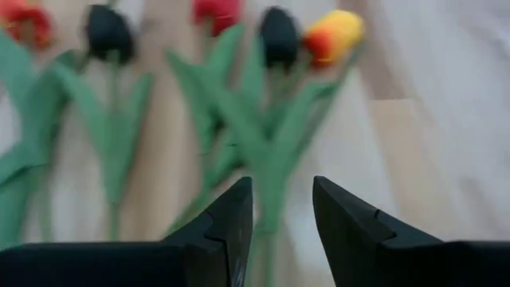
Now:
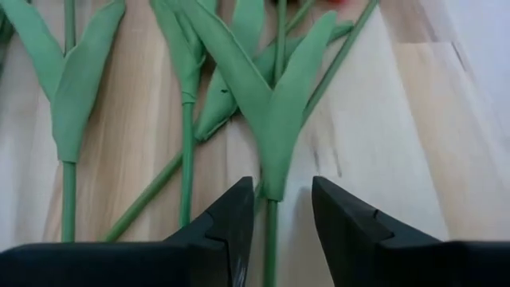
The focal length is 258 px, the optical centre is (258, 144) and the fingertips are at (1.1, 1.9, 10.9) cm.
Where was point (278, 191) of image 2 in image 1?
[274, 224]
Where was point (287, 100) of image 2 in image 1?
[281, 148]
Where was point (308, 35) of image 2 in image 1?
[298, 97]
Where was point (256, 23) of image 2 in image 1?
[256, 90]
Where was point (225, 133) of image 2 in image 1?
[231, 180]
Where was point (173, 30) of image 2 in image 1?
[193, 95]
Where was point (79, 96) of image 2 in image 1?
[120, 150]
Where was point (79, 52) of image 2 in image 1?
[121, 114]
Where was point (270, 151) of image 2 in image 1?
[268, 192]
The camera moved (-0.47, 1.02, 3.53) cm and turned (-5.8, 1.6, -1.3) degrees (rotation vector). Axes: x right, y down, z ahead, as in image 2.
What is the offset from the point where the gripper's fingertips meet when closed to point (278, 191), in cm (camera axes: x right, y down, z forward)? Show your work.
Same point in image 1: (274, 224)
Lens distortion: small
With the camera's turn undone = (274, 224) rotated by (5.8, -1.6, 1.3) degrees = (265, 196)
Shift in x = 265 - 278 = -13 px
Pixels from centre = 265 - 258 = 7 px
Depth = (focal length * move right - pixels from centre * move ahead) / shift = (258 * (-0.47) - 7 * 3.53) / (-13) = (-121.26 - 24.71) / (-13) = -145.97 / (-13) = 11.2 cm
Right of the camera = (x - centre x) * depth / focal length = (278 - 258) * 11.2 / 258 = 0.9 cm
Down from the camera = (y - centre y) * depth / focal length = (191 - 144) * 11.2 / 258 = 2.0 cm
Offset = (right, down, depth) - fingertips = (0.9, 2.0, 11.2) - (1.1, 1.9, 10.9) = (-0.2, 0.1, 0.3) cm
Would closing now pinch that exact spot? yes
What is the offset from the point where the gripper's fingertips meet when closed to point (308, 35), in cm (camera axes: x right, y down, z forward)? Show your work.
Same point in image 1: (298, 97)
Lens distortion: small
With the camera's turn undone = (298, 97) rotated by (5.8, -1.6, 1.3) degrees = (293, 71)
Shift in y = 71 - 35 = 36 px
Pixels from centre = 71 - 144 = -73 px
Depth = (focal length * move down - pixels from centre * move ahead) / shift = (258 * 1.02 - (-73) * 3.53) / 36 = (263.16 - (-257.69)) / 36 = 520.85 / 36 = 14.5 cm
Right of the camera = (x - centre x) * depth / focal length = (308 - 258) * 14.5 / 258 = 2.8 cm
Down from the camera = (y - centre y) * depth / focal length = (35 - 144) * 14.5 / 258 = -6.1 cm
Offset = (right, down, depth) - fingertips = (2.8, -6.1, 14.5) - (1.1, 1.9, 10.9) = (1.7, -8.0, 3.6) cm
Would closing now pinch that exact spot? no
